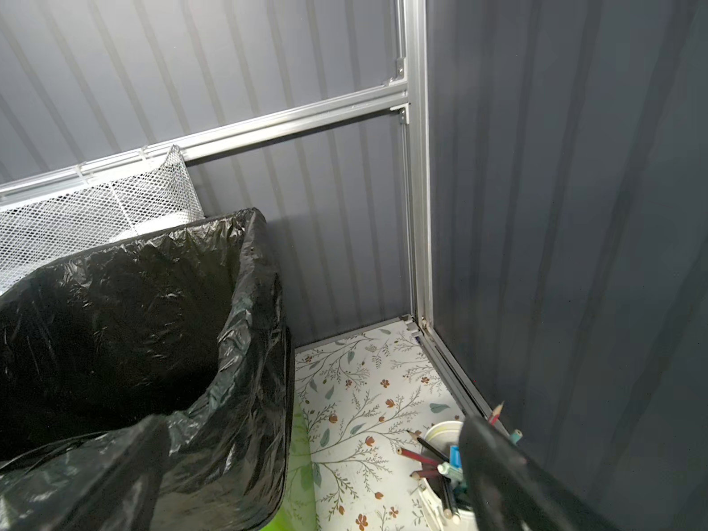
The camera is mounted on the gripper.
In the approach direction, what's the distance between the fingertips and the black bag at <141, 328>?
28.8 centimeters
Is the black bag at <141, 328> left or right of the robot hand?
Left
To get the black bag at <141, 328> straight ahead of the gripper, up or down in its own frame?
Down
